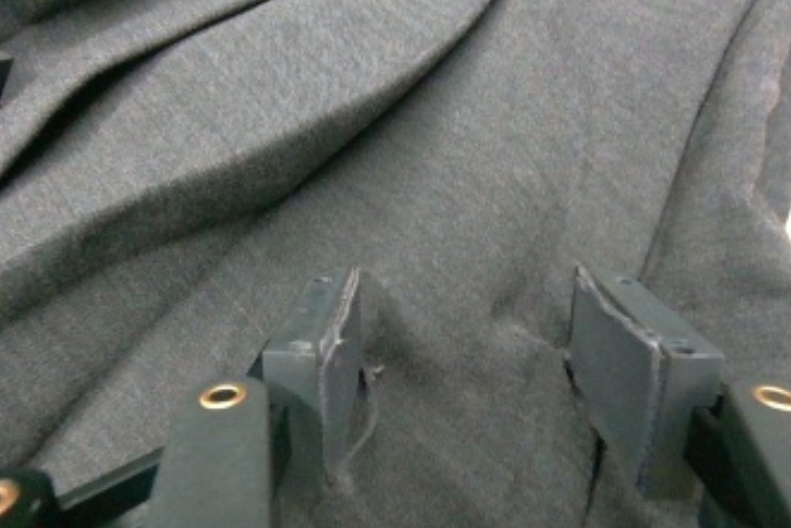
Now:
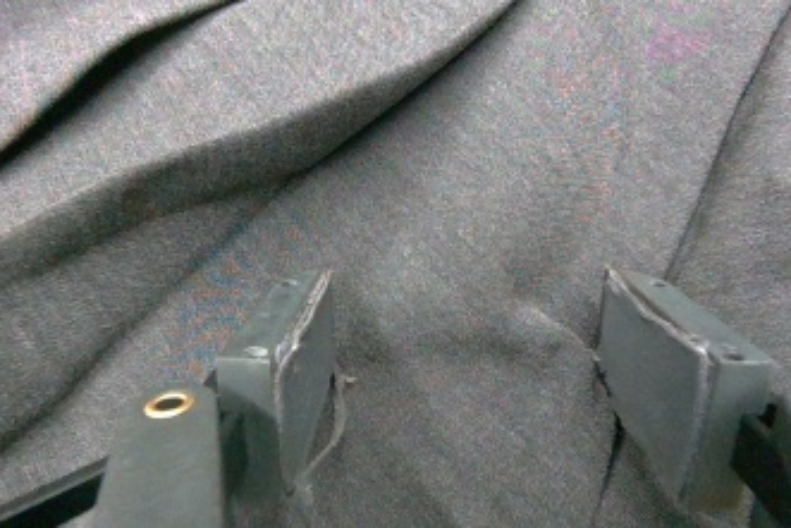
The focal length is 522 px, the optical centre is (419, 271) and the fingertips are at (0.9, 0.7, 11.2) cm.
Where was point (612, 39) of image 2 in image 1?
[572, 59]
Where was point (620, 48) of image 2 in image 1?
[579, 68]
